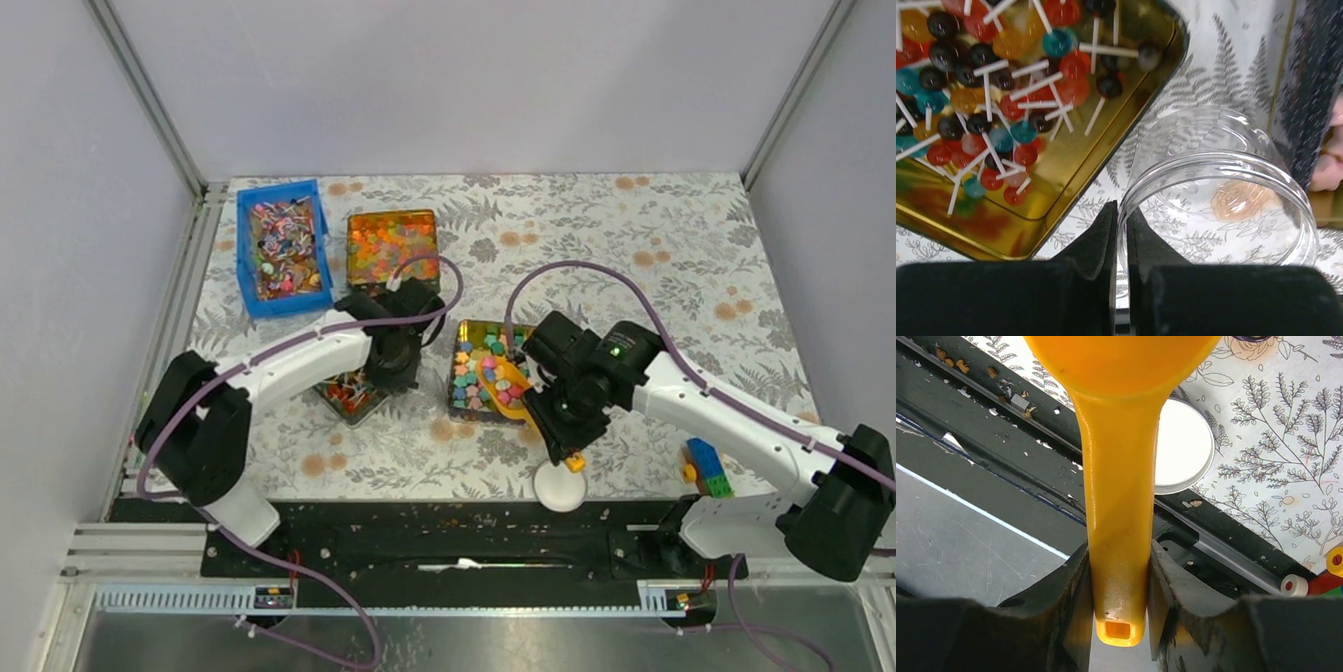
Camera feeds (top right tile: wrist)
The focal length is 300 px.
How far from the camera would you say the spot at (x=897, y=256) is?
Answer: 26.4 cm.
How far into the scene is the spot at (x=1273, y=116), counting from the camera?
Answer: 17.0 cm.
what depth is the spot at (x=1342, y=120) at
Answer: 15.6 cm.
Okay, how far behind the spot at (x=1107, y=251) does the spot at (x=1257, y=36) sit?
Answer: 6.9 cm.
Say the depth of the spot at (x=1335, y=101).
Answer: 11.5 cm.
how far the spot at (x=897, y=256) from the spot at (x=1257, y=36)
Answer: 32.3 cm.
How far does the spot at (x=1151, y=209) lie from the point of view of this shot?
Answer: 21.8 cm.
